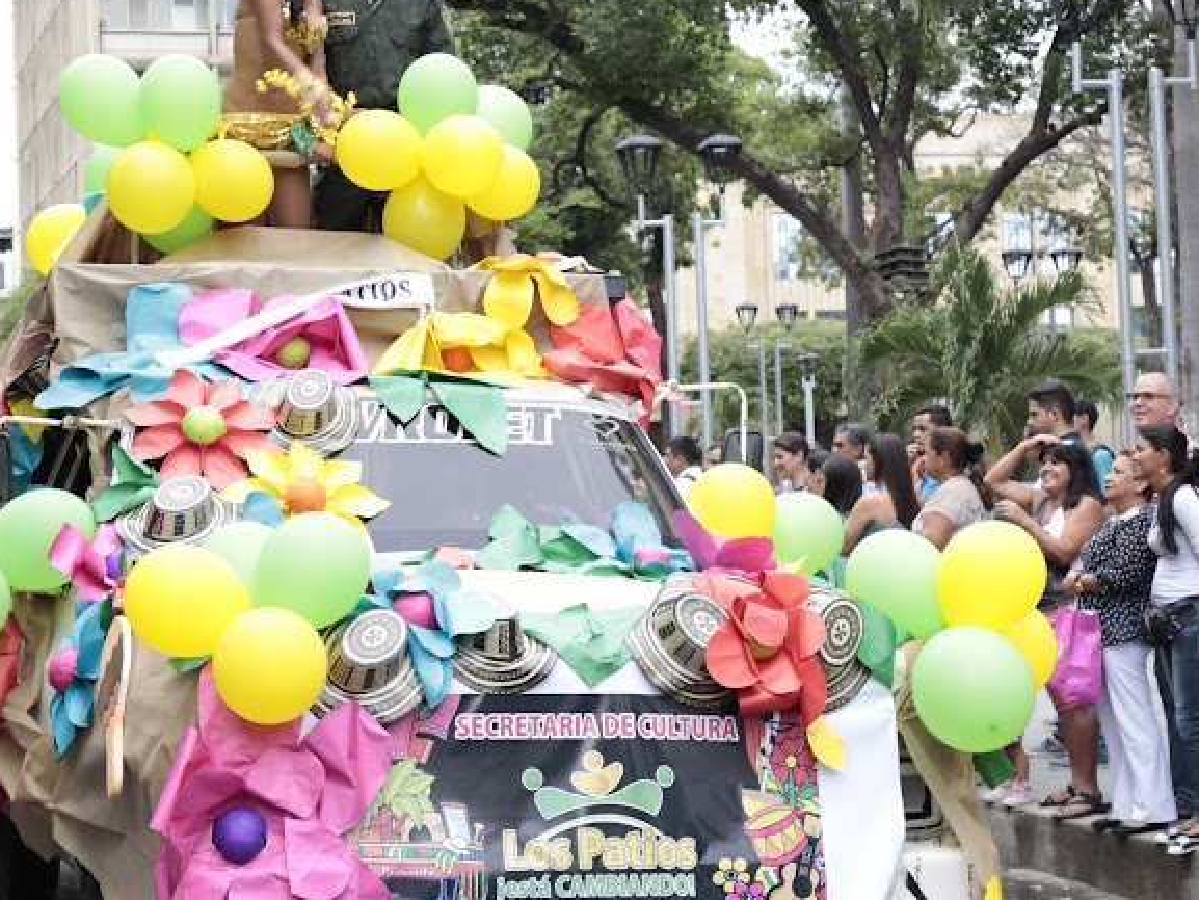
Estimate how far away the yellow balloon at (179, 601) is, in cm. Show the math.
Endpoints: (136, 562), (221, 635)
Physical size ≈ 27.5 cm
Size in pixels = √((221 - 136)² + (635 - 562)²) = 112 px
Focal length ≈ 2330 px
Distance = focal length × physical size / size in pixels = 2330 × 27.5 / 112 = 572.1 cm
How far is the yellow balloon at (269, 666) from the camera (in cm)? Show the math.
Endpoints: (209, 666), (328, 666)
Physical size ≈ 27.8 cm
Size in pixels = 328 - 209 = 119 px
Distance = focal length × physical size / size in pixels = 2330 × 27.8 / 119 = 544.3 cm
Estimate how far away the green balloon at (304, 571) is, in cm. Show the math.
Endpoints: (338, 515), (299, 616)
Physical size ≈ 26.2 cm
Size in pixels = √((338 - 299)² + (616 - 515)²) = 108 px
Distance = focal length × physical size / size in pixels = 2330 × 26.2 / 108 = 565.2 cm
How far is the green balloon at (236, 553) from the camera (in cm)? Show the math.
Endpoints: (200, 542), (250, 588)
Physical size ≈ 17.5 cm
Size in pixels = √((250 - 200)² + (588 - 542)²) = 68 px
Distance = focal length × physical size / size in pixels = 2330 × 17.5 / 68 = 599.6 cm
